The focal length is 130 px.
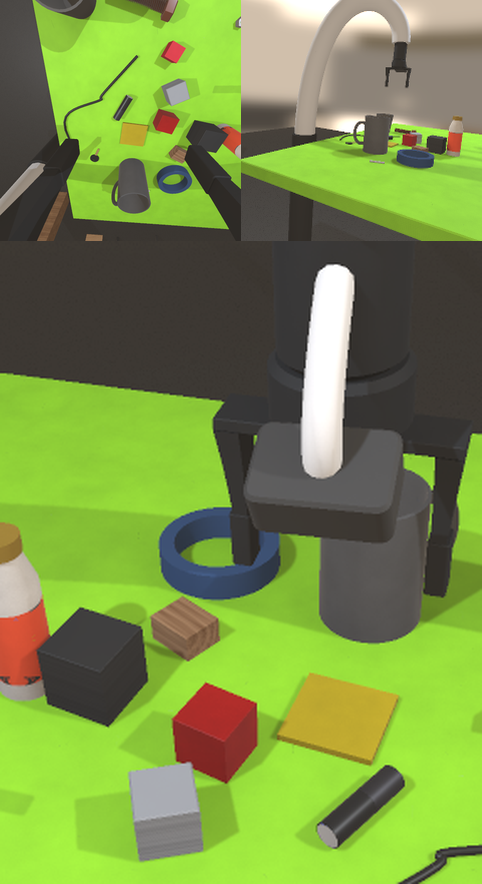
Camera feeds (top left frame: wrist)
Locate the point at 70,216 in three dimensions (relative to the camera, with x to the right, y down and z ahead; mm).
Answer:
(-845, 1635, 2156)

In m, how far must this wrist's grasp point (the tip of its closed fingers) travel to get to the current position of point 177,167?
0.351

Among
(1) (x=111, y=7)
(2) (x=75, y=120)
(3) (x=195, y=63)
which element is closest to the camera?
(1) (x=111, y=7)

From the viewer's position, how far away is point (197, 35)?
0.812ft

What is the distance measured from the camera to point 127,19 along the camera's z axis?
24.0 cm

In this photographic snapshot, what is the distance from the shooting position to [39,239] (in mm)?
1382

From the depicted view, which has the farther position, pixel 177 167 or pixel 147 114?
pixel 177 167

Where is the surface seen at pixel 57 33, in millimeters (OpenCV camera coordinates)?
(-126, -174, 254)

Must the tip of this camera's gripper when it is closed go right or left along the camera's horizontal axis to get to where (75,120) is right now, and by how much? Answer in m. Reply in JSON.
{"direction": "left", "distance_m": 0.130}

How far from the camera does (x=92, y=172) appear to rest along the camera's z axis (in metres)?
0.418

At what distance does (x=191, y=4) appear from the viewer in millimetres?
227

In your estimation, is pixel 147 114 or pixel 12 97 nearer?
pixel 147 114

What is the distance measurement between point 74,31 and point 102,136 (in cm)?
24.8

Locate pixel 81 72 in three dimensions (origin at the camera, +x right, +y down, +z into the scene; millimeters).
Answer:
(-87, -108, 284)

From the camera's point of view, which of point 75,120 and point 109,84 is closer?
point 109,84

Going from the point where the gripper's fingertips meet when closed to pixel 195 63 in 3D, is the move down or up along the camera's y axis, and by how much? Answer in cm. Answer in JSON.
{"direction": "up", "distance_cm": 14.3}

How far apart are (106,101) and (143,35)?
157mm

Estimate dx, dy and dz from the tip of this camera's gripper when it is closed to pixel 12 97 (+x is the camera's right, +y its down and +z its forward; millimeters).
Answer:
(-1089, -248, 1175)

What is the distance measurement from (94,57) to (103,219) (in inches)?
24.24

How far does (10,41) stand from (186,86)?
1449 millimetres

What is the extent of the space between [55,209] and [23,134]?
3.471 ft

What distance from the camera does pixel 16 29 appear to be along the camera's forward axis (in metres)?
1.019

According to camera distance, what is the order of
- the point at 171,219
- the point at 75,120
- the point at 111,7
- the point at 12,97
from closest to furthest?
the point at 111,7 → the point at 75,120 → the point at 171,219 → the point at 12,97

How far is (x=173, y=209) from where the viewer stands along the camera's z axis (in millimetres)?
491

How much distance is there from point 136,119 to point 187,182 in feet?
0.856

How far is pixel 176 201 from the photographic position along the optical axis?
46.8 cm

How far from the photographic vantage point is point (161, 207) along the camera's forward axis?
1.600 ft
